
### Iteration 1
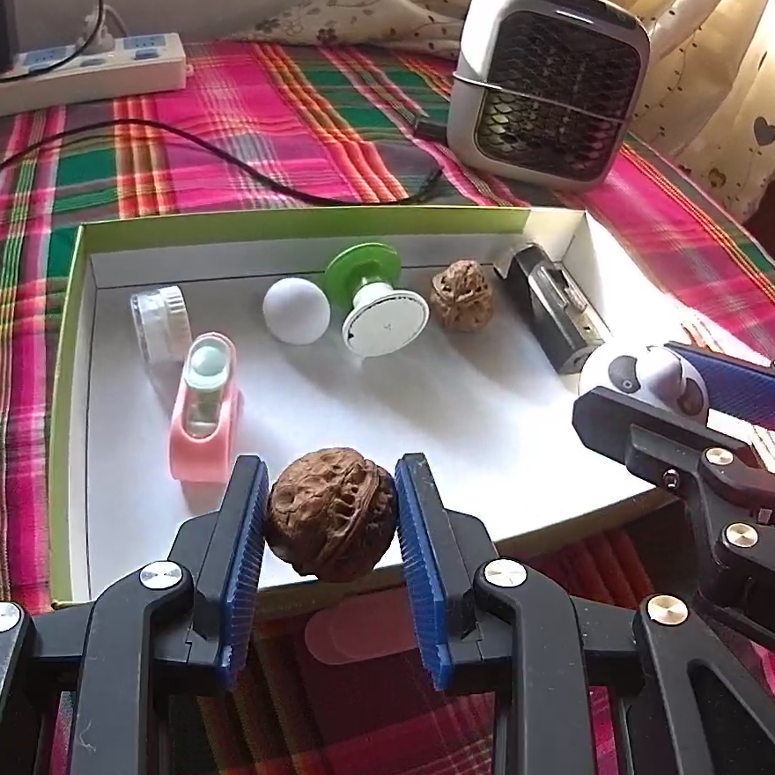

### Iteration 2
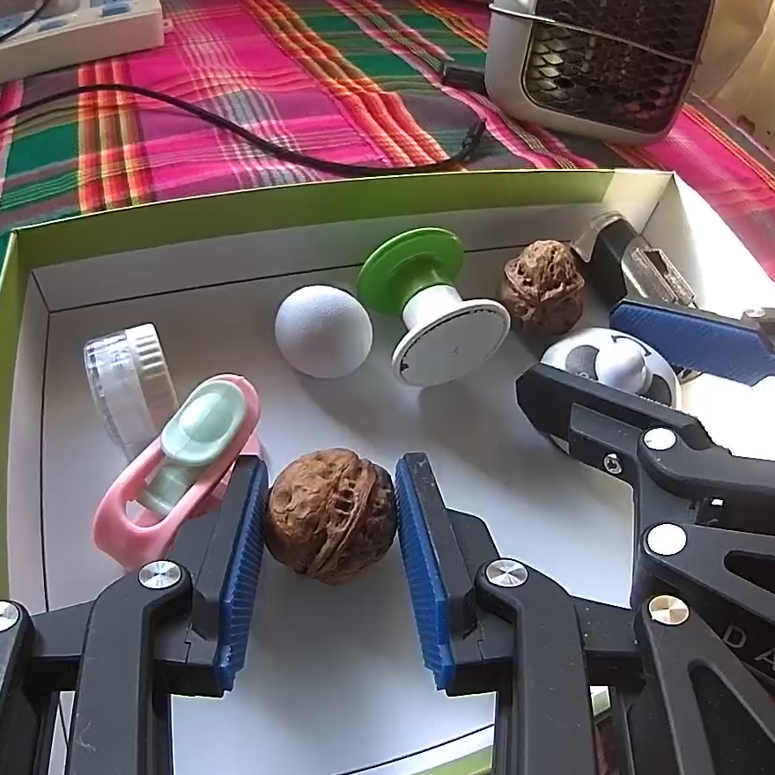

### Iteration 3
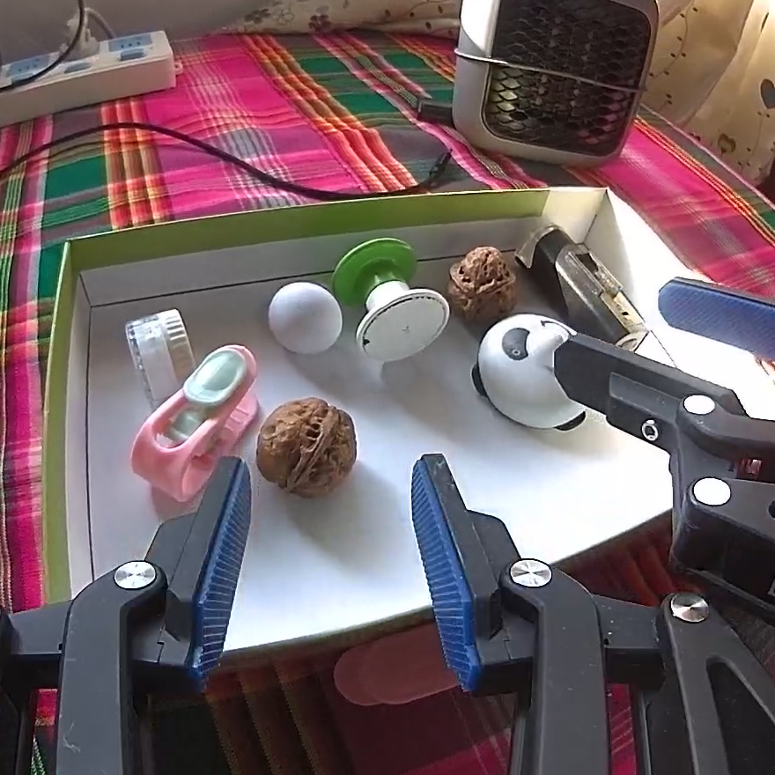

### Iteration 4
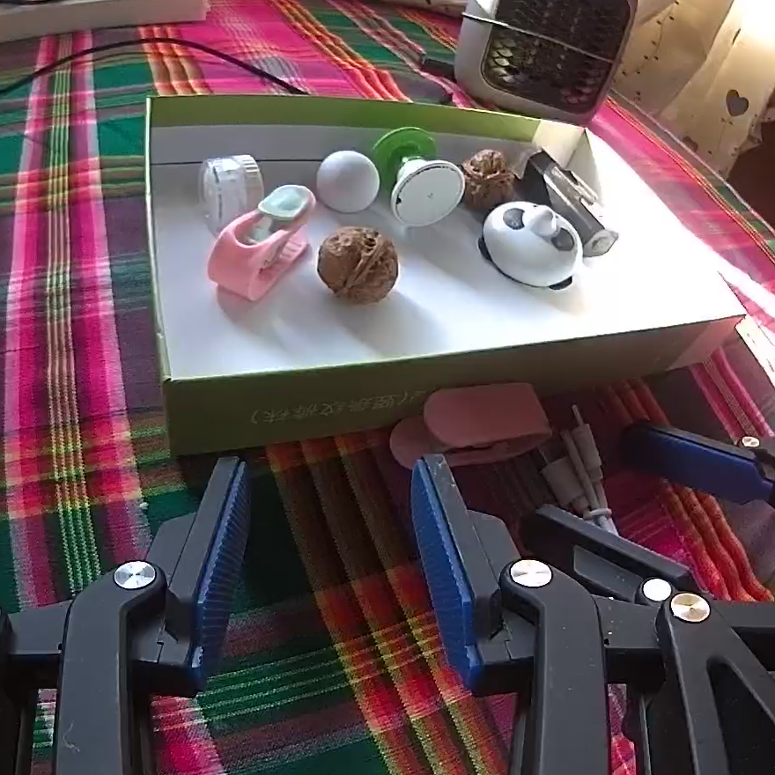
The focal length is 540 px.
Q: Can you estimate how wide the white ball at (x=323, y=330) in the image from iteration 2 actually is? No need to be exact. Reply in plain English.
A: Somewhere near 25 mm.
